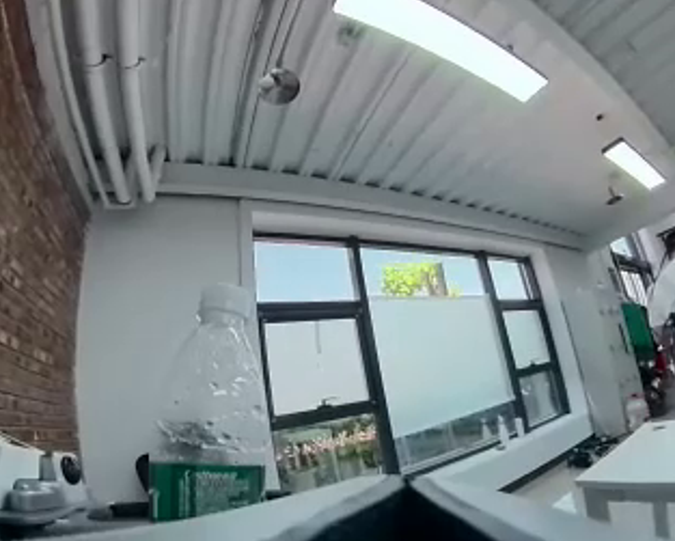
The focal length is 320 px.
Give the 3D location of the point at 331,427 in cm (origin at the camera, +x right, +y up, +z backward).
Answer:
(-8.3, -121.8, -238.0)

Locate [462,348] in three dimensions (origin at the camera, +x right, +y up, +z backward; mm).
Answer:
(1271, -788, -3100)

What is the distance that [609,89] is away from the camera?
1.59m

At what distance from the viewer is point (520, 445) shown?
2469mm

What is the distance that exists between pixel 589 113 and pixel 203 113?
9.315 ft

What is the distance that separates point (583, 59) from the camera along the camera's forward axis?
4.738 ft

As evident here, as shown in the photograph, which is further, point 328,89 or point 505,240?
point 505,240

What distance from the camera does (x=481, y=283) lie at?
361.0 cm

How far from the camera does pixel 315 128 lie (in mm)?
2277

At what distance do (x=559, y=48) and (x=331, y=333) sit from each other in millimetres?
2532

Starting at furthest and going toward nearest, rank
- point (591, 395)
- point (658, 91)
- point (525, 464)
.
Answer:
point (591, 395)
point (525, 464)
point (658, 91)

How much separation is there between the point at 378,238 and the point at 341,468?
6.911ft

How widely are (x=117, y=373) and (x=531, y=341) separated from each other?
4.11 meters

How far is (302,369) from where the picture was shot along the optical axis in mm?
2481

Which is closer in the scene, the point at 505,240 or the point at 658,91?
the point at 658,91

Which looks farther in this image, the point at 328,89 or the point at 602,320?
the point at 602,320

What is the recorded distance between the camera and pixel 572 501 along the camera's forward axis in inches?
64.67

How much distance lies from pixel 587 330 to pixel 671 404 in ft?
6.06

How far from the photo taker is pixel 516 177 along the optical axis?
2.91 m

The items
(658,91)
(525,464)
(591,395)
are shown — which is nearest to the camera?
(658,91)

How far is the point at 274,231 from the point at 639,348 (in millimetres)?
5065

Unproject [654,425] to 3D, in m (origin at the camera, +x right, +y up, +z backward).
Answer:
(1.172, -0.559, -0.772)

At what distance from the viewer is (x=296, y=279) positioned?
2.81m
